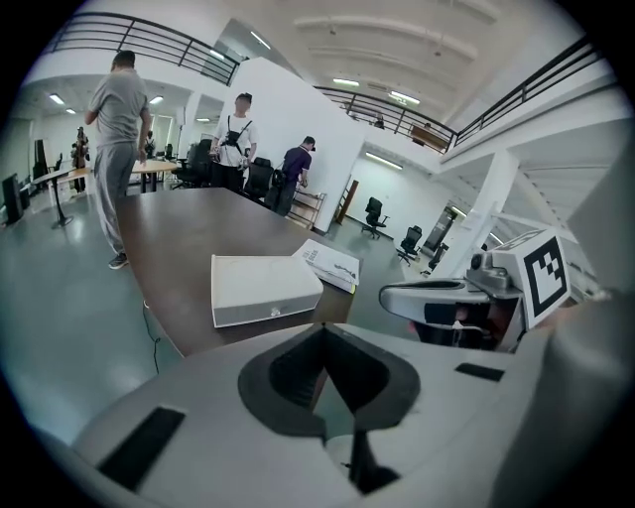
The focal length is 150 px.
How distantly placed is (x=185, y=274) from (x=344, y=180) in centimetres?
277.8

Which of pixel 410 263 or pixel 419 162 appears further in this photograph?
pixel 410 263

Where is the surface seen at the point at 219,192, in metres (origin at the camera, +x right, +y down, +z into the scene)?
(-0.708, -0.416, 0.898)

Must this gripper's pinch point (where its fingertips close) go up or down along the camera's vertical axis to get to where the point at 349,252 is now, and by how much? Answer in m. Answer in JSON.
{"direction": "up", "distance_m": 0.050}

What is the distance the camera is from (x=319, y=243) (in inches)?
29.95

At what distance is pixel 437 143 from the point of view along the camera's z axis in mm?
2811

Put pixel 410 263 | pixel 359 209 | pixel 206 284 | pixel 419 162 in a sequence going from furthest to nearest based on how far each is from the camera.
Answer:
pixel 359 209 → pixel 410 263 → pixel 419 162 → pixel 206 284

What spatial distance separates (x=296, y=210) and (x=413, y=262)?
147.06 inches

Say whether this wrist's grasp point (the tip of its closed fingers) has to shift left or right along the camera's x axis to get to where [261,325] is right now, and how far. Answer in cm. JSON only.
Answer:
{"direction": "left", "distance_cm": 13.6}

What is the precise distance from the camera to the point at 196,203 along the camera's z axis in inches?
25.35

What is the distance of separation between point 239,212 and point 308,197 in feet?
7.051

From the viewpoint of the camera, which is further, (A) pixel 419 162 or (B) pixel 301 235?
(A) pixel 419 162

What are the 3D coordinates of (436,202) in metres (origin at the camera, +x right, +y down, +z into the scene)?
(3.752, -1.593, 4.017)

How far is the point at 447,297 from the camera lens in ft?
0.331

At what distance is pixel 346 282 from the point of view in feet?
1.761

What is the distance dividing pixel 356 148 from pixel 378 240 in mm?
2746

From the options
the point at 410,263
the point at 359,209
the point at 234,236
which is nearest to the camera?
the point at 234,236

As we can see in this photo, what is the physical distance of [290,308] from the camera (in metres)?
0.334

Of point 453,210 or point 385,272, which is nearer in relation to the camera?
point 385,272

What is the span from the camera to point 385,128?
3168 mm

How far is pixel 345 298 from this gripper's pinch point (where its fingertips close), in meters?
0.398

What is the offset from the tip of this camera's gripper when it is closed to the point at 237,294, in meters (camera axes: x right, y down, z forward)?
(-0.167, 0.028, 0.151)

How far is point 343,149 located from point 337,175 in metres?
0.492

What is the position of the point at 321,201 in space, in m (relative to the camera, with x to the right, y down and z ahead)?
(0.031, -0.936, 2.709)

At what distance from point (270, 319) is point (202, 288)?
18.5 cm

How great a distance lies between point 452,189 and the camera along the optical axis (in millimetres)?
3661

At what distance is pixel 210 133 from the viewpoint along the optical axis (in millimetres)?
2993
